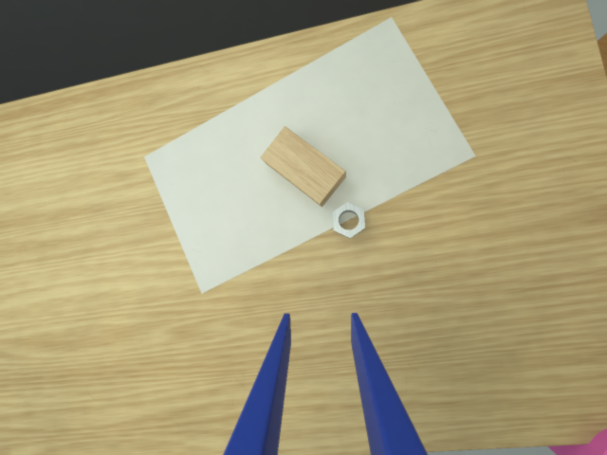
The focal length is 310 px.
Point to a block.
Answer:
[303,166]

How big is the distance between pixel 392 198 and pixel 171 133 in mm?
327

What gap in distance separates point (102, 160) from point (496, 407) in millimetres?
616

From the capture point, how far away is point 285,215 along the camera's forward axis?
0.41 metres

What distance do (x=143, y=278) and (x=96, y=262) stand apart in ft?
0.26

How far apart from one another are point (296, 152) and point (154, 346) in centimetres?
32.7

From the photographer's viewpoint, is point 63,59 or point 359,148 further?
point 63,59

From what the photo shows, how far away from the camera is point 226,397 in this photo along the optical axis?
15.76 inches

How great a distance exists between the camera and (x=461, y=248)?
1.221ft

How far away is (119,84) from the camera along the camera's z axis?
46.7 centimetres

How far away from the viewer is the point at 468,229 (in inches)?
14.69

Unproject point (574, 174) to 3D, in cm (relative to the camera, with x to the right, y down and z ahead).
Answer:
(31.9, -6.2, 36.0)

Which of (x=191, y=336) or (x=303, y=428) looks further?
(x=191, y=336)

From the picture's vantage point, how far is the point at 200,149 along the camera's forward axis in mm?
435

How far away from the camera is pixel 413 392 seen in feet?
1.20

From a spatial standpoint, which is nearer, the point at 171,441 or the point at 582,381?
the point at 582,381

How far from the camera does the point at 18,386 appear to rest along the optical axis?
448 millimetres

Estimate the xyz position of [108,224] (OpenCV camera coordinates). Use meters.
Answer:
(-0.286, -0.005, 0.449)

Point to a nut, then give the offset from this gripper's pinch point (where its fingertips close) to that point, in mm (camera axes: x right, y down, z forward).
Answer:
[348, 209], offset (48, -61, 255)
